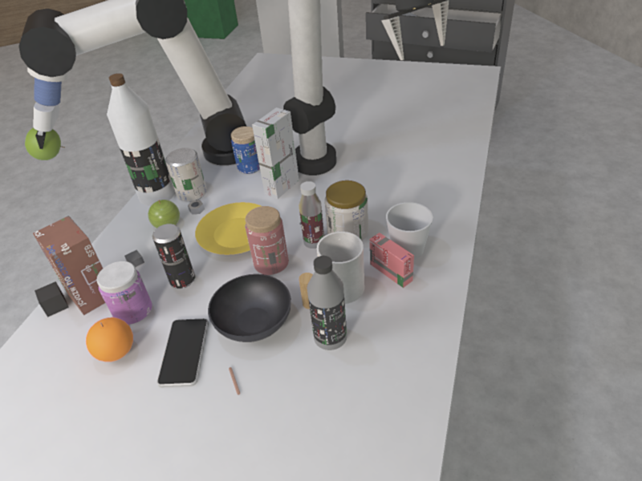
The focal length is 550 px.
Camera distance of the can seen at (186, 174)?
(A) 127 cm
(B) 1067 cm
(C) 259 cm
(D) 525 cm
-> A
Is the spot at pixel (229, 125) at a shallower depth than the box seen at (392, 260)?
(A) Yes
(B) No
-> B
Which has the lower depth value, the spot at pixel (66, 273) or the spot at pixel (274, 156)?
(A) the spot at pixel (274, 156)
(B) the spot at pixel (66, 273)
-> B
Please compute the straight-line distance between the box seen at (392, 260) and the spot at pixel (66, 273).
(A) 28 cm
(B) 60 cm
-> B
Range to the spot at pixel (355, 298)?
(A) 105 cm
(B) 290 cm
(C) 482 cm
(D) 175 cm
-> A
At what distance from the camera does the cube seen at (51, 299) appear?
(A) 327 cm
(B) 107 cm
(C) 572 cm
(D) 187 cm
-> B
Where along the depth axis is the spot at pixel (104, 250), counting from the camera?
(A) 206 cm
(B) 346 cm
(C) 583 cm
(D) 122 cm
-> D
